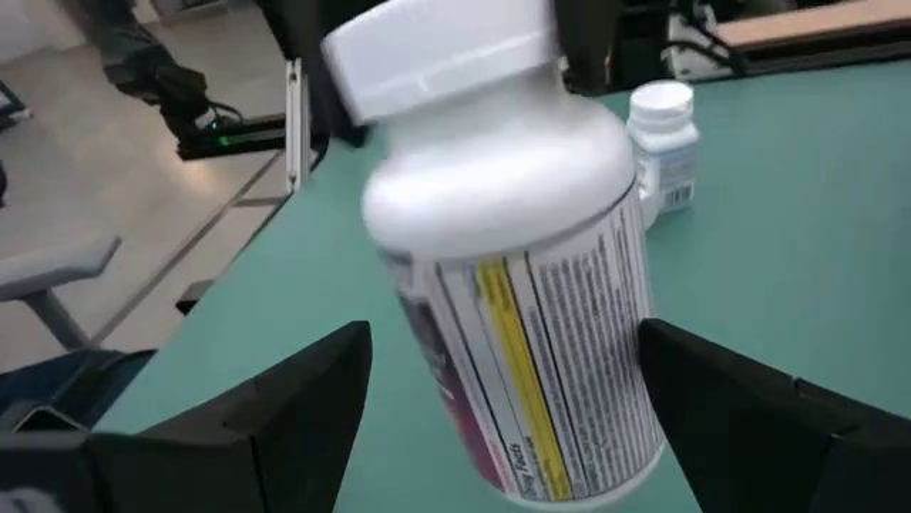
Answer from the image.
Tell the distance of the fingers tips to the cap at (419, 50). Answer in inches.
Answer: Around 2.6 in to the cap at (419, 50).
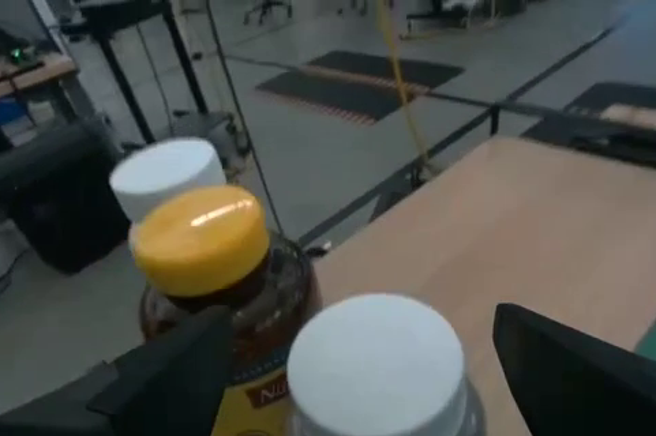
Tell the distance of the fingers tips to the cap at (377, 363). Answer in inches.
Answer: Around 0.5 in to the cap at (377, 363).
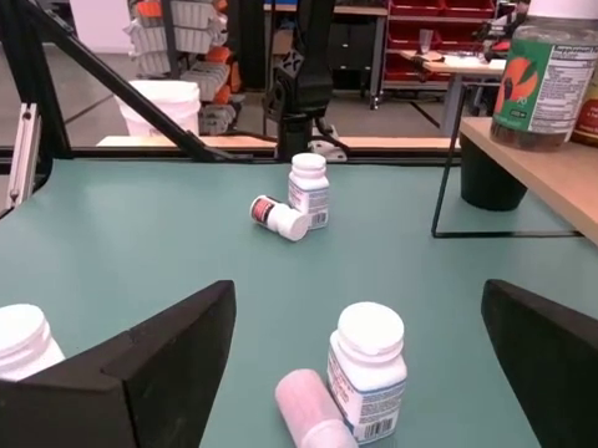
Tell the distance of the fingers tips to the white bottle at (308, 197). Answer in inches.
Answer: Around 14.1 in to the white bottle at (308, 197).
